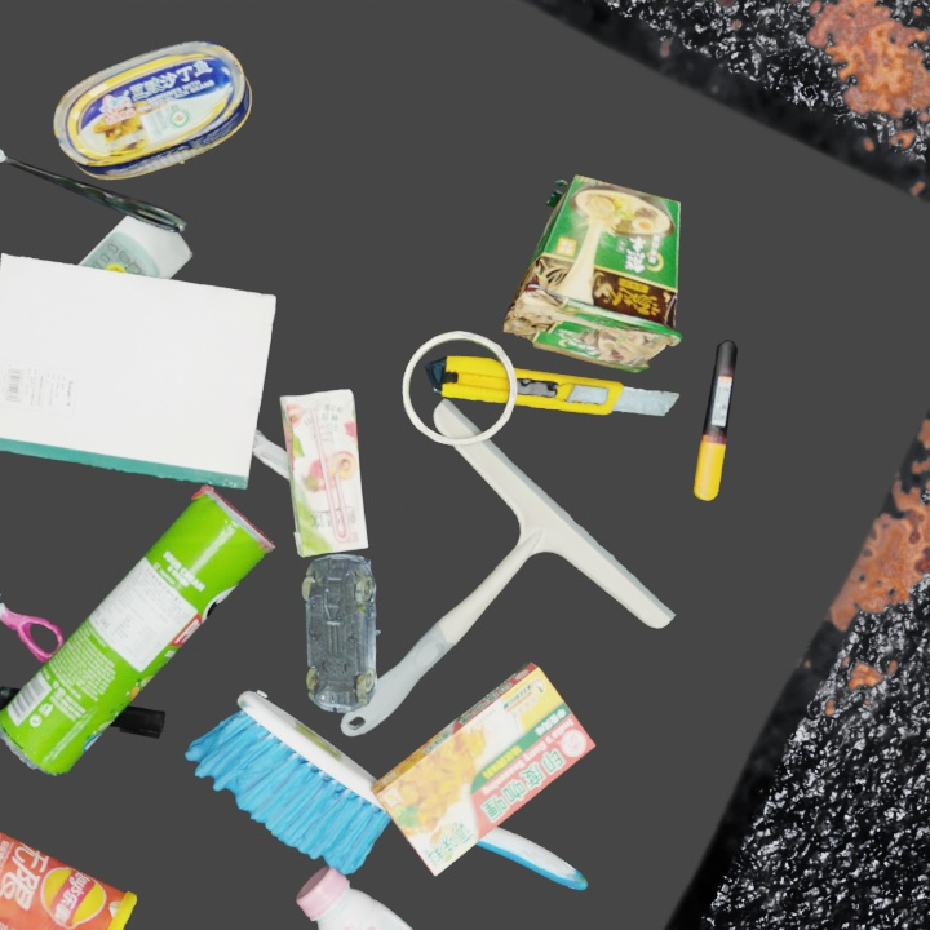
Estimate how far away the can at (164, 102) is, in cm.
88.7
